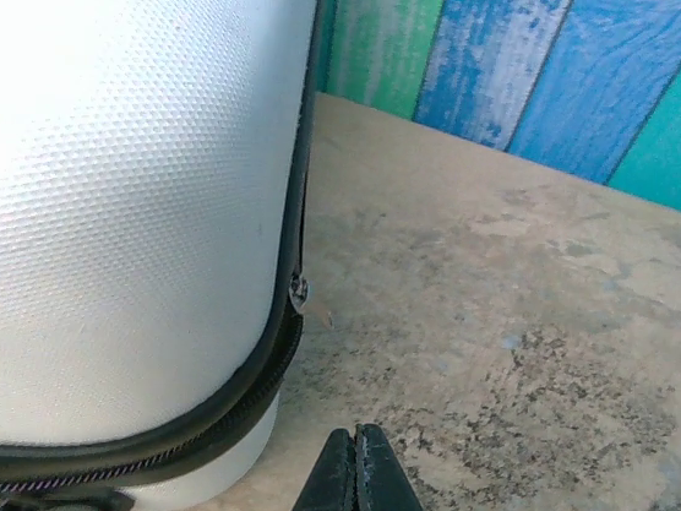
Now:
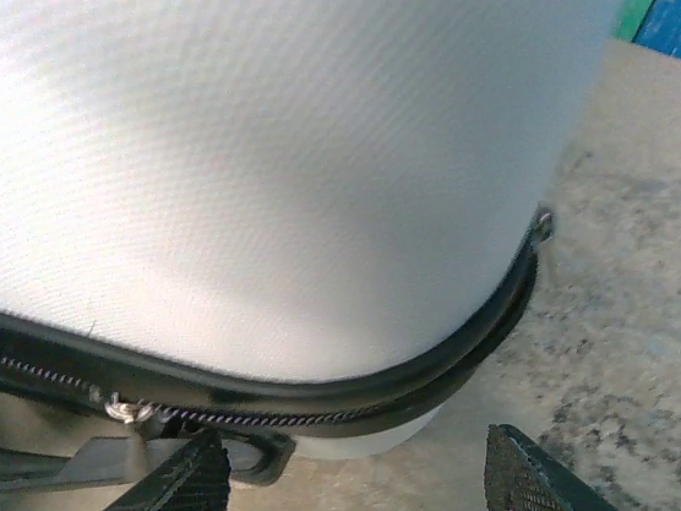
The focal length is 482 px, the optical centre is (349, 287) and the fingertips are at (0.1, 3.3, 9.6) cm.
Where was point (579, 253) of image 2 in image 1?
[381, 296]
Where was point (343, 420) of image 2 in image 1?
[152, 466]
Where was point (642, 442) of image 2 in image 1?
[436, 442]
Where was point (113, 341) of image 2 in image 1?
out of view
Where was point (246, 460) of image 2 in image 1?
out of view
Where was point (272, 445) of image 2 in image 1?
[109, 504]
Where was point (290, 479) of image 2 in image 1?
out of view
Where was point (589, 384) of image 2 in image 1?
[394, 403]
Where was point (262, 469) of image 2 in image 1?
out of view
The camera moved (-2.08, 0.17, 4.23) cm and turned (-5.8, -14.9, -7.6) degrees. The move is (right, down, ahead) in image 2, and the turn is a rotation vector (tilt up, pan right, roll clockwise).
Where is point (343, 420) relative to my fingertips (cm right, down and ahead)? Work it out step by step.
Match in image 1: (152, 466)
Lens distortion: small
With the camera's turn undone = (152, 466) rotated by (5.8, 14.9, 7.6) degrees = (274, 385)
Disparity in x = 274 - 343 = -69 px
Pixels from centre = 274 - 349 = -75 px
Depth = (focal length · move right - pixels from centre · move ahead) / disparity = (482 · (-2.08) - (-75) · 4.23) / (-69) = (-1002.56 - (-317.25)) / (-69) = -685.31 / (-69) = 9.9 cm
Right of the camera = (x - centre x) · depth / focal length = (343 - 349) · 9.9 / 482 = -0.1 cm
Down from the camera = (y - centre y) · depth / focal length = (420 - 287) · 9.9 / 482 = 2.7 cm
Offset = (right, down, depth) - fingertips = (-0.1, 2.7, 9.9) - (0.1, 3.3, 9.6) = (-0.2, -0.6, 0.3) cm
Between the fingers? maybe
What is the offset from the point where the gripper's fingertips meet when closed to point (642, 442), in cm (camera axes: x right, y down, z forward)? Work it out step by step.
Match in image 1: (436, 442)
Lens distortion: small
With the camera's turn undone = (436, 442) rotated by (5.8, 14.9, 7.6) degrees = (550, 419)
Disparity in x = 550 - 642 = -92 px
Pixels from centre = 550 - 349 = 201 px
Depth = (focal length · move right - pixels from centre · move ahead) / disparity = (482 · (-2.08) - 201 · 4.23) / (-92) = (-1002.56 - 850.23) / (-92) = -1852.79 / (-92) = 20.1 cm
Right of the camera ≈ 12.4 cm
Down from the camera ≈ 6.6 cm
Offset = (right, down, depth) - fingertips = (12.4, 6.6, 20.1) - (0.1, 3.3, 9.6) = (12.3, 3.3, 10.5) cm
Between the fingers? no
